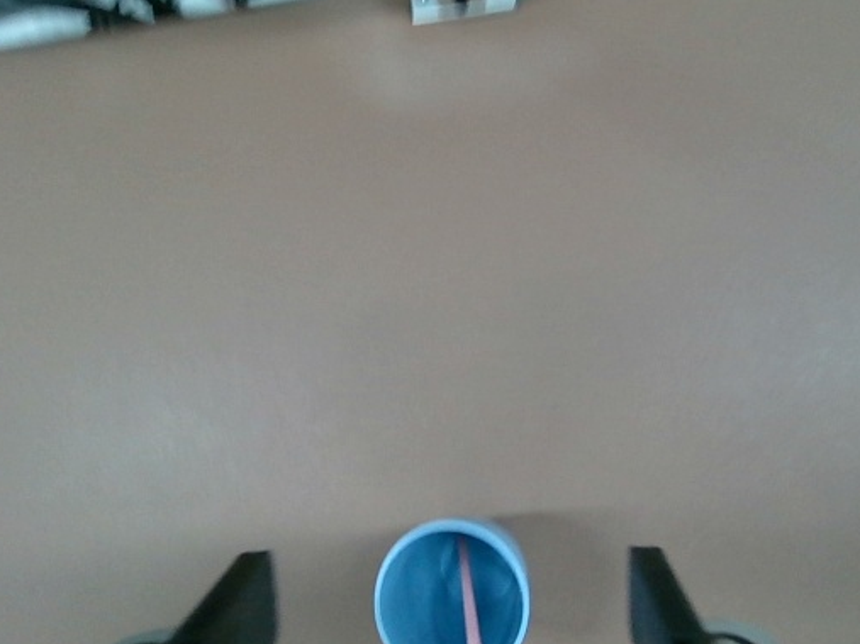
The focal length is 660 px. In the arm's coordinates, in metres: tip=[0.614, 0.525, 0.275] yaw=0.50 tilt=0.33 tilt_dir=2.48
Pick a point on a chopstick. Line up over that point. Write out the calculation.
Chopstick: pixel (472, 638)
Going straight down, the gripper lands at: (533, 494)
Error right in the picture ≈ -0.026 m
Error up in the picture ≈ -0.067 m
Picture right, in the arm's axes = (cos(yaw), sin(yaw)) = (cos(0.50), sin(0.50)) = (0.878, 0.479)
Picture up, in the arm's axes = (-sin(yaw), cos(yaw)) = (-0.479, 0.878)
Move = error right · picture right + error up · picture up = -0.026 · (0.878, 0.479) + (-0.067) · (-0.479, 0.878) = (0.009, -0.071) m
Target = tip + move = (0.614, 0.525) + (0.009, -0.071) = (0.623, 0.454) m
Distance to move = √(0.009² + (-0.071)²) = 0.072 m
Lined up before the move (within 0.02 m)? 0.072 ≥ 0.02, so no
